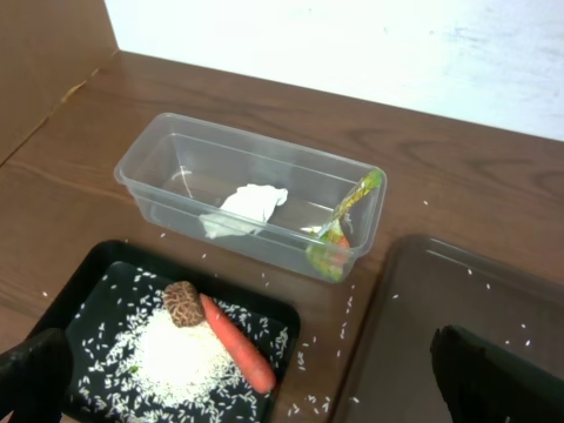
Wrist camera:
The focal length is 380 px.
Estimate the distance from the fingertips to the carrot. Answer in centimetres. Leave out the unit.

32.5

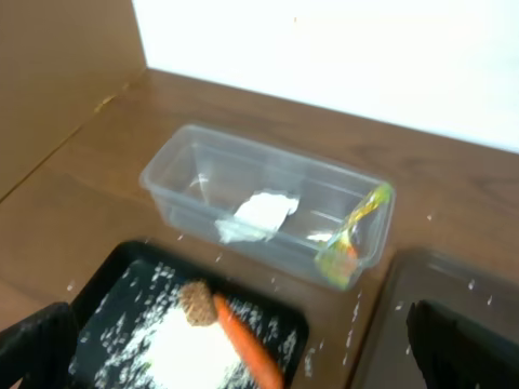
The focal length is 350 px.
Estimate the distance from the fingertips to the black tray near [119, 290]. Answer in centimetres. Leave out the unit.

41.3

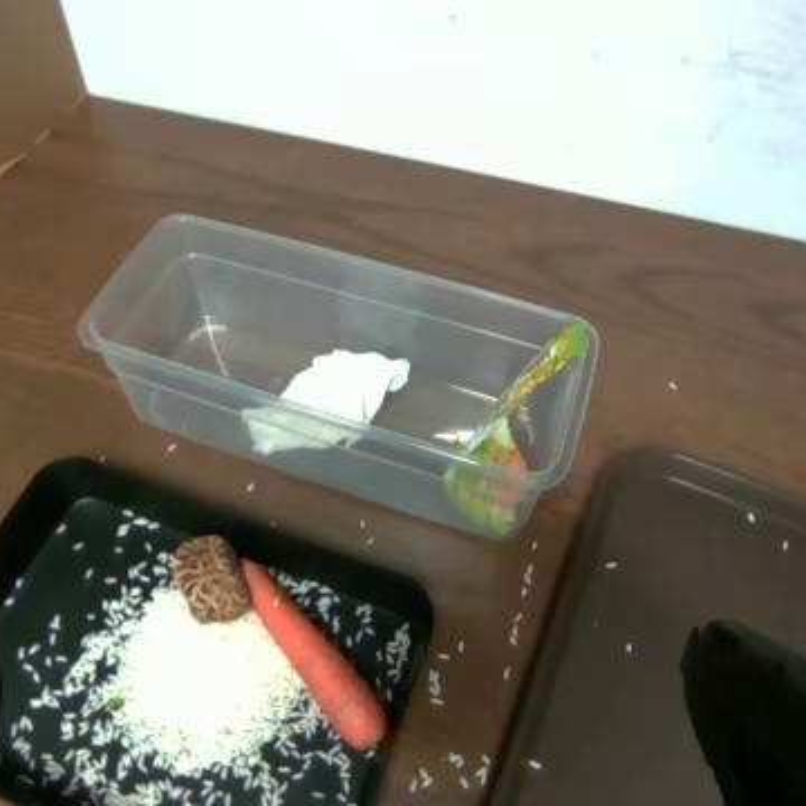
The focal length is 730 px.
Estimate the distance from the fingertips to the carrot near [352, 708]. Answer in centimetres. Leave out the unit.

32.5

